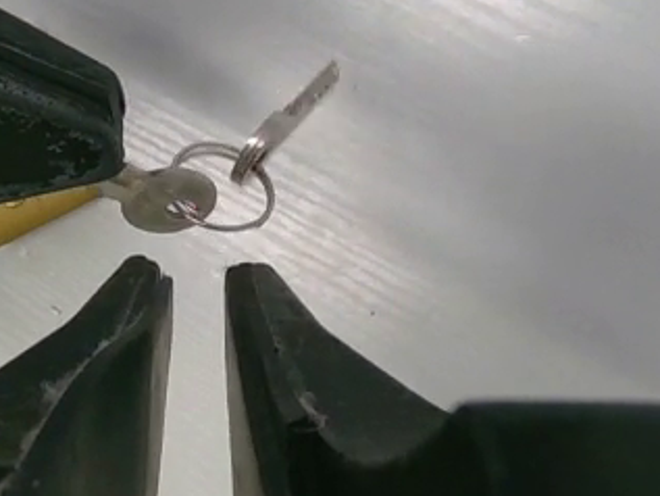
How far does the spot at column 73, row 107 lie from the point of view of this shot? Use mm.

About 129 mm

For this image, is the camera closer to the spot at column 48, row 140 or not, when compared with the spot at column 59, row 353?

No

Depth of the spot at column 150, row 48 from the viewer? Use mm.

About 244 mm

